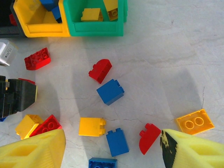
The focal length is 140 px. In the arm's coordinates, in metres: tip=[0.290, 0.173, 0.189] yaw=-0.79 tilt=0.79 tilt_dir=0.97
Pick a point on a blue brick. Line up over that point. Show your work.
Blue brick: pixel (117, 141)
Where the gripper would land: (129, 131)
Offset right in the picture ≈ -0.020 m
Offset up in the picture ≈ -0.018 m
Picture right, in the arm's axes = (cos(yaw), sin(yaw)) = (cos(-0.79), sin(-0.79)) = (0.704, -0.710)
Picture up, in the arm's axes = (-sin(yaw), cos(yaw)) = (0.710, 0.704)
Move = offset right * picture right + offset up * picture up = -0.020 * (0.704, -0.710) + (-0.018) * (0.710, 0.704) = (-0.027, 0.002) m
Target = tip + move = (0.290, 0.173) + (-0.027, 0.002) = (0.263, 0.175) m
Length of the move = sqrt((-0.027)^2 + 0.002^2) = 0.027 m
Lined up before moving (within 0.02 m)? 0.027 >= 0.02, so no
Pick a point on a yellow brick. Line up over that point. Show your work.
Yellow brick: pixel (91, 126)
Where the gripper would land: (129, 131)
Offset right in the picture ≈ -0.064 m
Offset up in the picture ≈ 0.008 m
Picture right, in the arm's axes = (cos(yaw), sin(yaw)) = (cos(-0.79), sin(-0.79)) = (0.704, -0.710)
Picture up, in the arm's axes = (-sin(yaw), cos(yaw)) = (0.710, 0.704)
Move = offset right * picture right + offset up * picture up = -0.064 * (0.704, -0.710) + 0.008 * (0.710, 0.704) = (-0.039, 0.051) m
Target = tip + move = (0.290, 0.173) + (-0.039, 0.051) = (0.251, 0.224) m
Length of the move = sqrt((-0.039)^2 + 0.051^2) = 0.064 m
Lined up before moving (within 0.02 m)? 0.064 >= 0.02, so no
